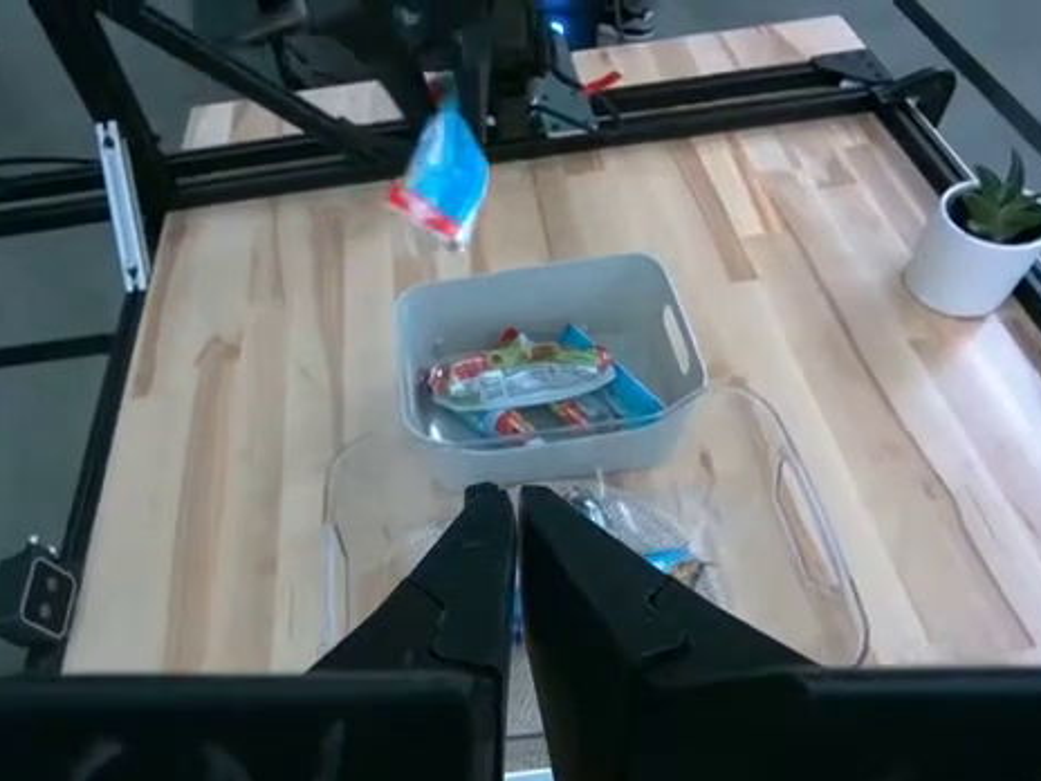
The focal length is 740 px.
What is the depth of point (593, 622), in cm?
7.0
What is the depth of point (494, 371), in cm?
51.8
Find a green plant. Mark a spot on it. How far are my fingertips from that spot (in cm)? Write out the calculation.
Where the fingertips would meet: pixel (528, 524), depth ≈ 10.9 cm
Green plant: pixel (1008, 212), depth ≈ 51.8 cm
Forward = object depth - fingertip depth = 51.8 - 10.9 = 40.9 cm
Right of the fingertips ≈ 38.3 cm
Down from the fingertips ≈ -15.2 cm
Distance = sqrt(forward^2 + right^2 + down^2) = sqrt(40.9^2 + 38.3^2 + (-15.2)^2) = 58.1 cm
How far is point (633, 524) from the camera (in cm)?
48.4
